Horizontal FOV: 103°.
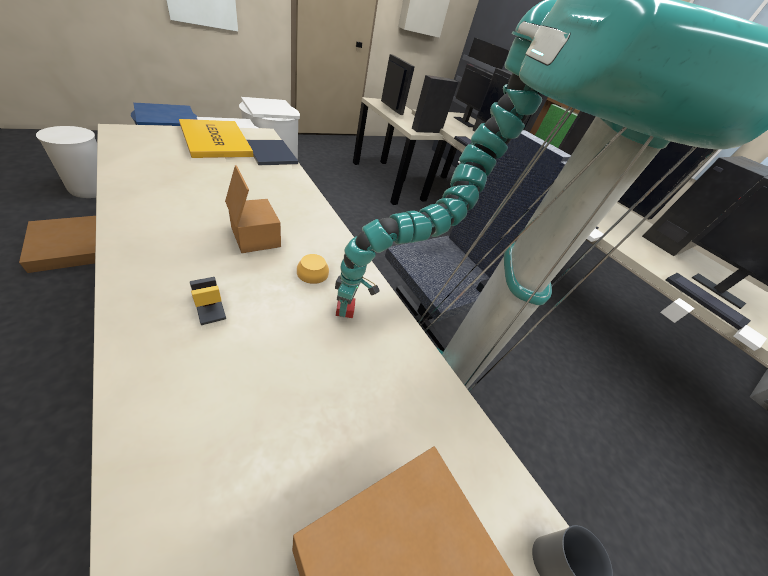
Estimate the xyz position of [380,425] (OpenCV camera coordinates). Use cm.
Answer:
(-0.9, 36.9, 81.8)

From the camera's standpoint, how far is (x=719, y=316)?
1575 millimetres

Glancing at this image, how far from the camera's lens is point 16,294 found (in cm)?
162.6

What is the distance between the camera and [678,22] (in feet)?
1.264

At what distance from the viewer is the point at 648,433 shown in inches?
73.66

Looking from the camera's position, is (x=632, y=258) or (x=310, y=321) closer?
(x=310, y=321)

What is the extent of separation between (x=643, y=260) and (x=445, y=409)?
5.788ft

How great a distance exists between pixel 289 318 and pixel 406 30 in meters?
4.242

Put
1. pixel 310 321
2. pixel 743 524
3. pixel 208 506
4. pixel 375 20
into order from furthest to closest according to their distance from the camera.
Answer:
pixel 375 20, pixel 743 524, pixel 310 321, pixel 208 506

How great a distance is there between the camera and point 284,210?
55.52 inches

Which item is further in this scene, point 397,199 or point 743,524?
point 397,199

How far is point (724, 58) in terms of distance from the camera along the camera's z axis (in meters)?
0.390

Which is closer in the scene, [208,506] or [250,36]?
[208,506]

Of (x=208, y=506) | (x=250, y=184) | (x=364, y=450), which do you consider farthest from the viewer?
(x=250, y=184)

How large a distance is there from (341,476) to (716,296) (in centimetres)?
225.7

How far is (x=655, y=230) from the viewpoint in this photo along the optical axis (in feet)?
6.646

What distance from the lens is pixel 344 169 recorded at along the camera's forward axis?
3.492 m

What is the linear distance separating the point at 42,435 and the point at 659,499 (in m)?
2.895

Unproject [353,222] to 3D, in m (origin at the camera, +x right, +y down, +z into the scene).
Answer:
(-0.278, -0.597, 2.782)

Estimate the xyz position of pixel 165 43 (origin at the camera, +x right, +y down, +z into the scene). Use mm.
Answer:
(-1981, -2217, 2768)

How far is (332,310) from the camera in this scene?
105.8 centimetres

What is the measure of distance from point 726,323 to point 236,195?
2.363m

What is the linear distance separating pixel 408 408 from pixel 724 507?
2.102m
